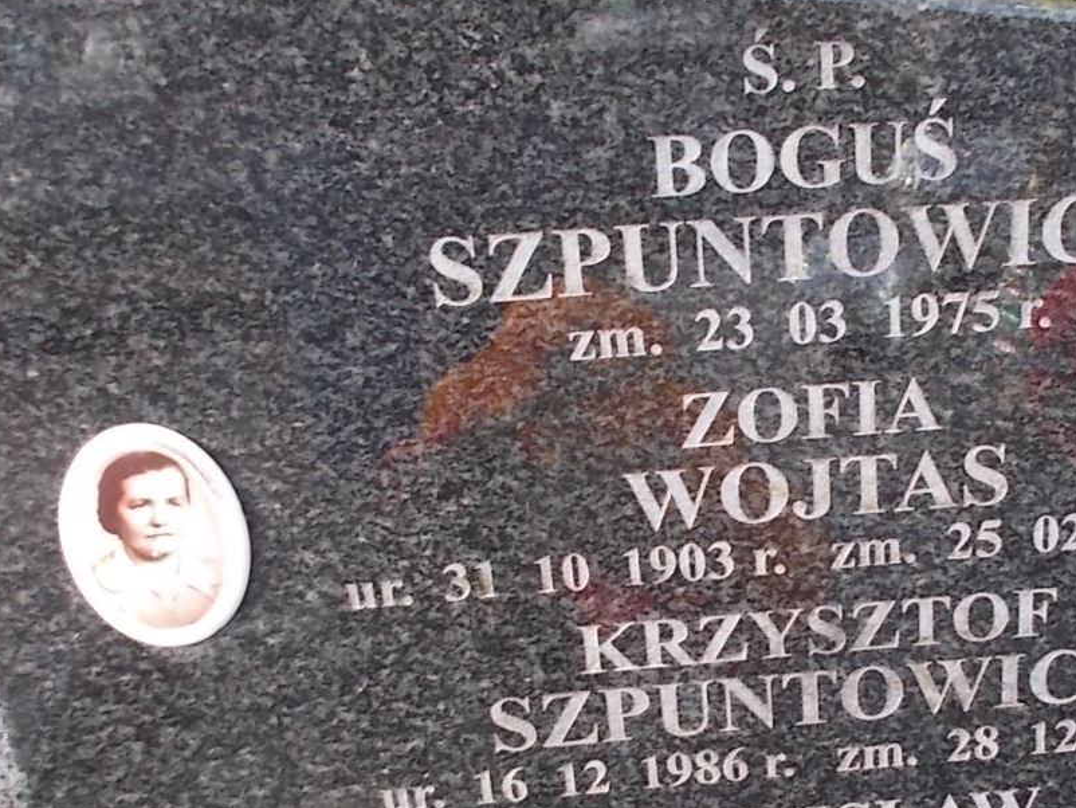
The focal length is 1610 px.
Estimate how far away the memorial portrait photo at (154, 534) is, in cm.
80.3
